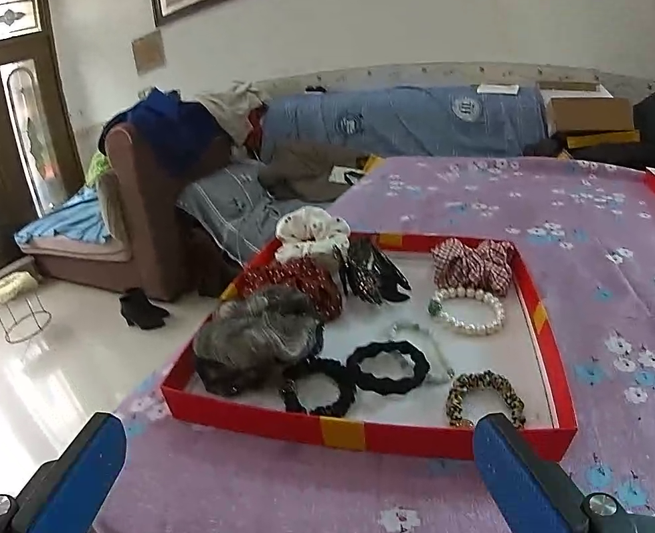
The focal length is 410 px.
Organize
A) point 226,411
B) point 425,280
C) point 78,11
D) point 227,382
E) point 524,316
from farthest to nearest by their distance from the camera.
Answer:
1. point 78,11
2. point 425,280
3. point 524,316
4. point 227,382
5. point 226,411

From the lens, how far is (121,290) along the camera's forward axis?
2115 mm

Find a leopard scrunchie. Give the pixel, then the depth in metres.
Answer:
(484,394), 0.253 metres

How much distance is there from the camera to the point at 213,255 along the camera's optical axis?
1.873 m

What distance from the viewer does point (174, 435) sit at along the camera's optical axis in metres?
0.244

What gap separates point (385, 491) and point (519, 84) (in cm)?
203.3

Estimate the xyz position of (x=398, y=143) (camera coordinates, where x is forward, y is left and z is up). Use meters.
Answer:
(1.835, -0.331, 0.569)

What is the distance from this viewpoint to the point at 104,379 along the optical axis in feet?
5.025

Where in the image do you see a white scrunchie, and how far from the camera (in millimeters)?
(311, 228), 433 millimeters

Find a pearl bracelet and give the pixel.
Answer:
[469,311]

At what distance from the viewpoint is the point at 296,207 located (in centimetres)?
174.1

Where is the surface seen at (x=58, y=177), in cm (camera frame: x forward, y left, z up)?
(306.5, 238.0, 85.0)

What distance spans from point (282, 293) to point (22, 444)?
5.341 feet

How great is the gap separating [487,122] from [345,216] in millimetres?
1386

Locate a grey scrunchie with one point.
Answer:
(260, 342)

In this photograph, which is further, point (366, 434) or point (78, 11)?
point (78, 11)

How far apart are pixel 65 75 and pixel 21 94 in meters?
0.509

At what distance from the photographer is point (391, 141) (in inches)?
72.88

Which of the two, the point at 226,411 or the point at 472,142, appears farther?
the point at 472,142

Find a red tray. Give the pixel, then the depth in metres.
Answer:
(370, 438), 0.217 metres

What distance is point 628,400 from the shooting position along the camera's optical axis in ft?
0.754

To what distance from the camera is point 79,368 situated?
1614mm

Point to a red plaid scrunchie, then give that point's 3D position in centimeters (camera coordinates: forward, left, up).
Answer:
[474,262], at (37.3, -13.8, 0.6)
